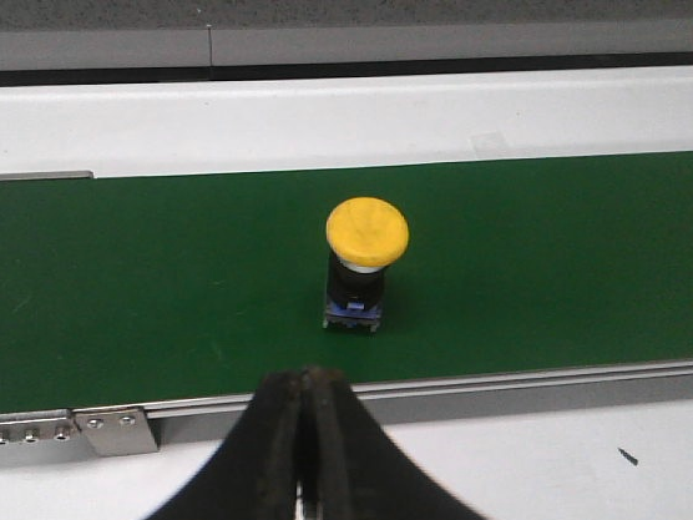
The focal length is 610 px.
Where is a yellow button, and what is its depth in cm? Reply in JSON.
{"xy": [367, 230], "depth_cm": 28.1}
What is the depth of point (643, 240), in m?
0.380
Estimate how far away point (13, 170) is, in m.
0.468
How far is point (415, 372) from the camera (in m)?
0.325
